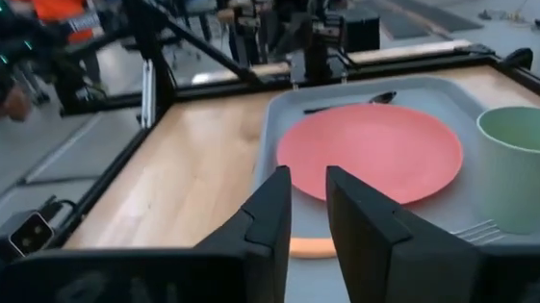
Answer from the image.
[request] What's the fingertip-to-target distance if the target is the pale mint-green cup at (535, 139)?
A) 1102 millimeters
B) 159 millimeters
C) 304 millimeters
D) 579 millimeters
[reply] C
